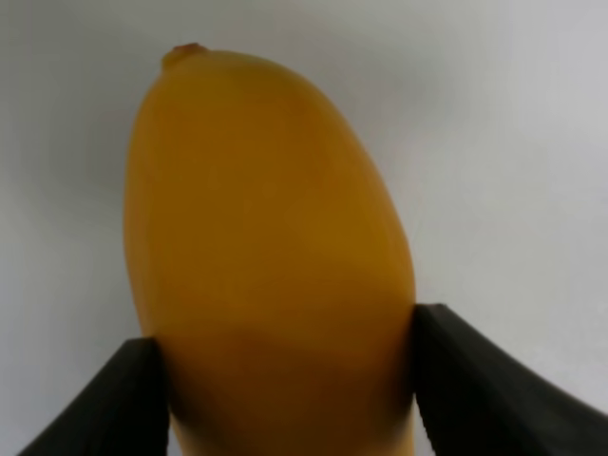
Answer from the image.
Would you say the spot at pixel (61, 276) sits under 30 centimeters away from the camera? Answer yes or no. Yes
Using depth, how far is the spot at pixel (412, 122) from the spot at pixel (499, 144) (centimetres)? About 2.5 centimeters
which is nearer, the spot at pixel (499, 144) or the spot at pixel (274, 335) The spot at pixel (274, 335)
